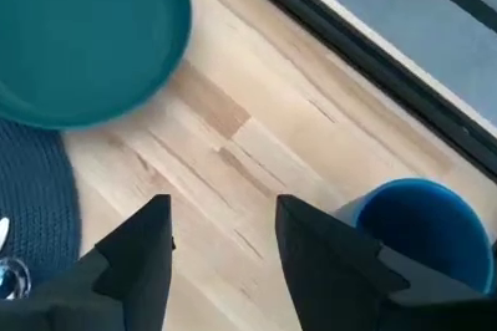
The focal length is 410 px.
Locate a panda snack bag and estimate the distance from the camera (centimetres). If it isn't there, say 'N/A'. N/A
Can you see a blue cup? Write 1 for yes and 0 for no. 1
